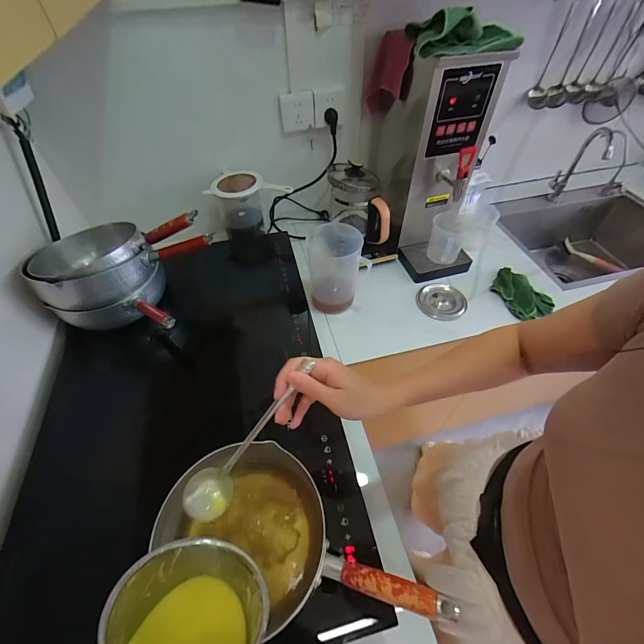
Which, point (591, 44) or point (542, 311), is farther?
point (591, 44)

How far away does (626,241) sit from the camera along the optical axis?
62.10 inches

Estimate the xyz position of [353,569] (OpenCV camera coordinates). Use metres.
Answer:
(0.037, 0.296, 0.388)

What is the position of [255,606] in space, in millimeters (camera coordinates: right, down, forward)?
(-66, 282, 322)

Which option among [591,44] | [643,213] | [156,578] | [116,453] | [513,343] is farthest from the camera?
[643,213]

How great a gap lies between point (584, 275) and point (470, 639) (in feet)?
4.512

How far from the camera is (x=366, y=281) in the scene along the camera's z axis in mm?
916

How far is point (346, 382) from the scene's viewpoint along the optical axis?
357 mm

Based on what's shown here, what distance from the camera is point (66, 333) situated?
73.7cm

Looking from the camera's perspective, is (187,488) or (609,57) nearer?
(187,488)

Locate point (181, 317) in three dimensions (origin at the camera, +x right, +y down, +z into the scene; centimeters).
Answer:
(-37.5, -1.1, 86.5)

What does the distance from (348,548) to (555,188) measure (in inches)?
55.40

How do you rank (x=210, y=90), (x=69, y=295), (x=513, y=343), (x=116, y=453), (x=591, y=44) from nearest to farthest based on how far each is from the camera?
(x=513, y=343), (x=69, y=295), (x=116, y=453), (x=210, y=90), (x=591, y=44)

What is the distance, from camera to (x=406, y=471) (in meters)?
1.420

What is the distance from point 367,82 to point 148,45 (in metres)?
0.532

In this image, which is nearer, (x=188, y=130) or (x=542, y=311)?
(x=542, y=311)

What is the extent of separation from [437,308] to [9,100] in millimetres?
1110

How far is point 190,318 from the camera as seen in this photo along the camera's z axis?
0.881 meters

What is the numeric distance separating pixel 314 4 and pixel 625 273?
43.43 inches

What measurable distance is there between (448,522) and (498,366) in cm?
24.9

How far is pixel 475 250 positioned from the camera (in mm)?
1032

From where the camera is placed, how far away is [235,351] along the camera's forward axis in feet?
3.038

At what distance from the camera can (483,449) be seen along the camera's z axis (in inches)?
20.00
